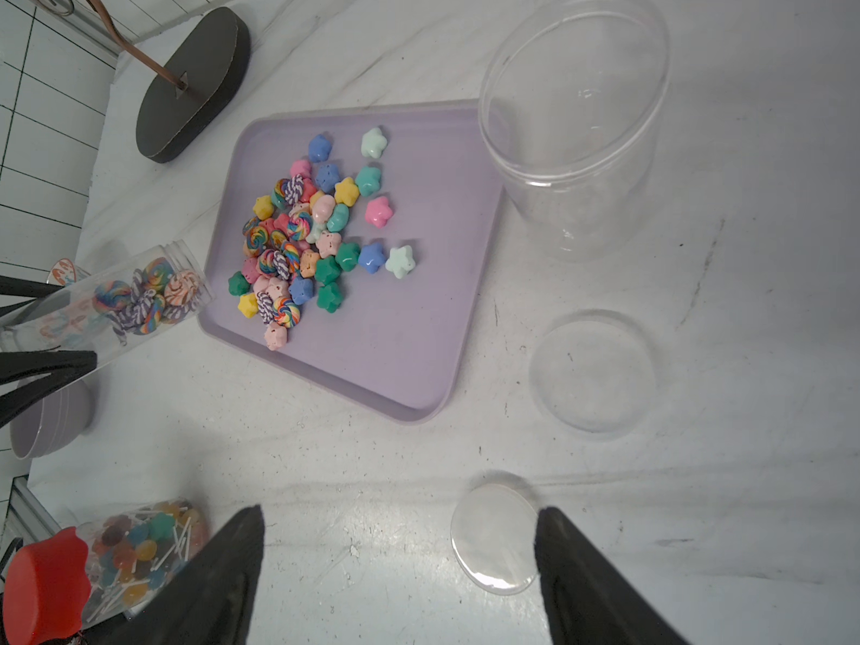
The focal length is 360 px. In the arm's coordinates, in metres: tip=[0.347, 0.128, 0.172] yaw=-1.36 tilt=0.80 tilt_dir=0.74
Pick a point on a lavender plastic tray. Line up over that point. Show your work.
Lavender plastic tray: pixel (381, 352)
Going straight down, the gripper lands at: (515, 454)
Gap right in the picture: about -0.099 m
Gap up in the picture: about 0.065 m
Picture right, in the arm's axes = (cos(yaw), sin(yaw)) = (cos(-1.36), sin(-1.36)) = (0.209, -0.978)
Picture up, in the arm's axes = (-sin(yaw), cos(yaw)) = (0.978, 0.209)
Move = gap right * picture right + gap up * picture up = -0.099 * (0.209, -0.978) + 0.065 * (0.978, 0.209) = (0.043, 0.110) m
New position = tip + move = (0.347, 0.128) + (0.043, 0.110) = (0.390, 0.238) m
Length of the move = sqrt(0.043^2 + 0.110^2) = 0.118 m
Lined up already (within 0.02 m)? 0.118 >= 0.02, so no
